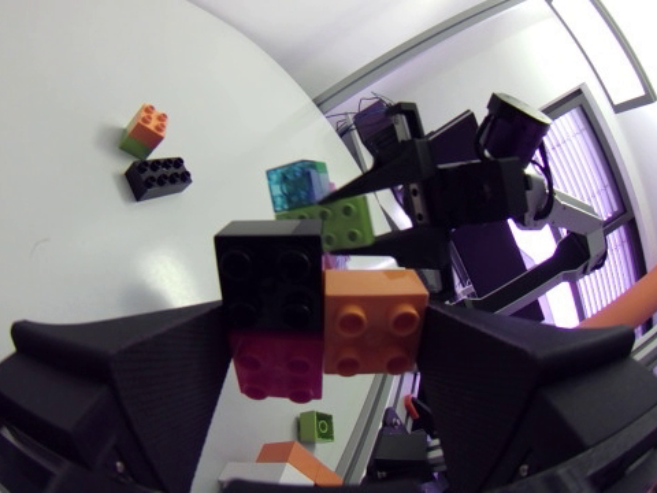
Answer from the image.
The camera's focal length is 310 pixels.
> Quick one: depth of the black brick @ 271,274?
approx. 9.4 centimeters
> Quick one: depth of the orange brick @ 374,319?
approx. 9.7 centimeters
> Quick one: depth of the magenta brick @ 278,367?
approx. 10.3 centimeters
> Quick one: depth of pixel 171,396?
approx. 6.4 centimeters
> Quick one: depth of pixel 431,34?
approx. 84.8 centimeters
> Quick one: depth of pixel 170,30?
approx. 39.0 centimeters
